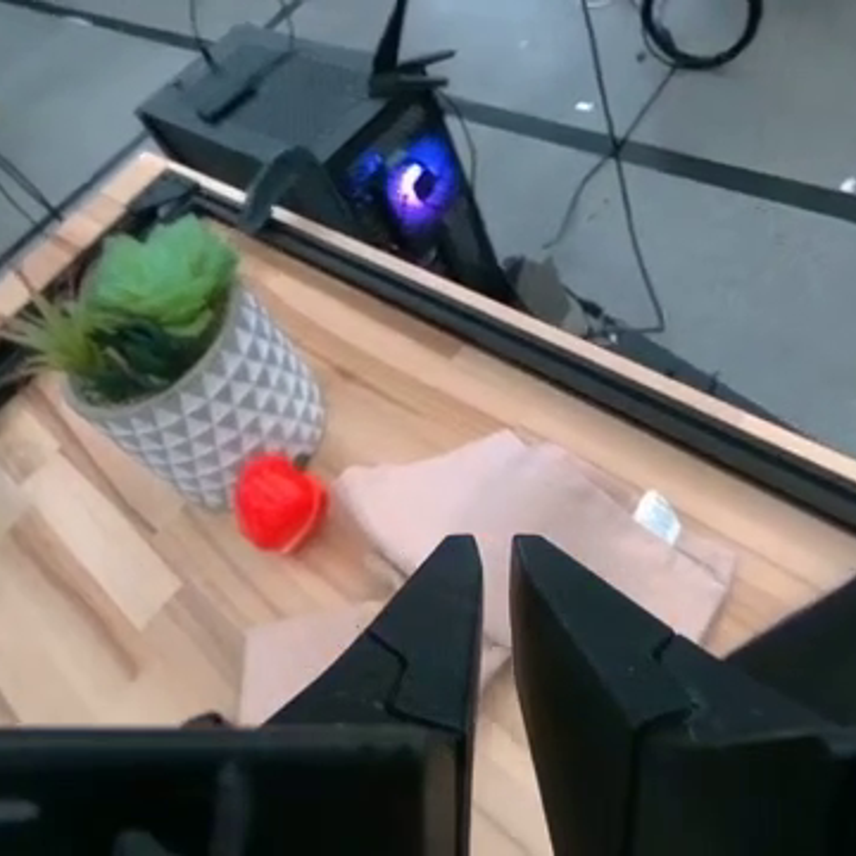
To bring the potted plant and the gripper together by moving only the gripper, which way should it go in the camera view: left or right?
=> Left
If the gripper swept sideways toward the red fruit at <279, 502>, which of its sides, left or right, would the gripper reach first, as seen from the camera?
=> Right
